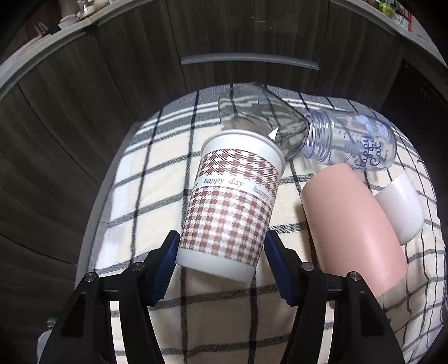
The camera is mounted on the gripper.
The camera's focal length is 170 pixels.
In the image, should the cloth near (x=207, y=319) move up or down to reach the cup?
Up
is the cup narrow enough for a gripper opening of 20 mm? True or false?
False
